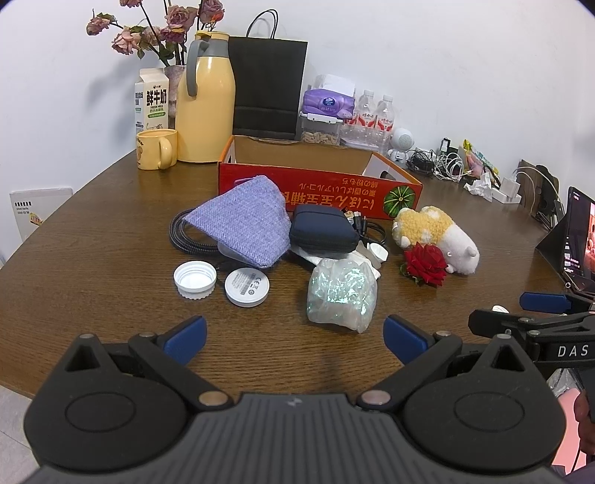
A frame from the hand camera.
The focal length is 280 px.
[request] the crinkly iridescent plastic bag located at (341, 291) further from lens than the brown wooden table located at (93, 261)
[reply] no
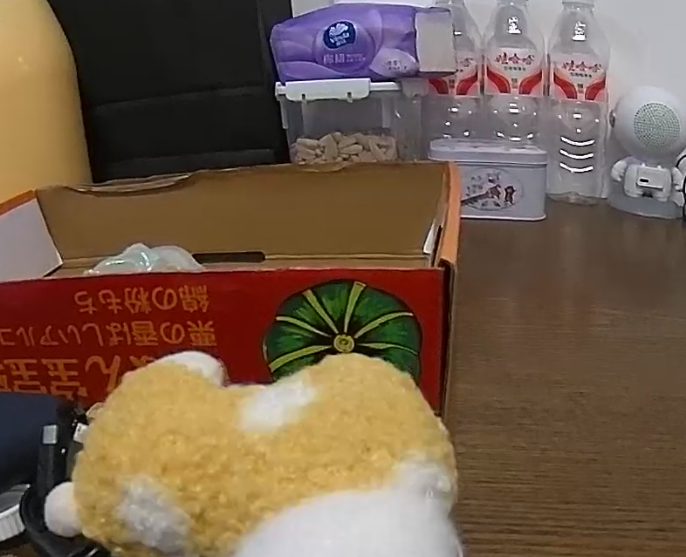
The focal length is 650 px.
[request] the spot at (243, 478) further from lens than the spot at (677, 364)
[reply] no
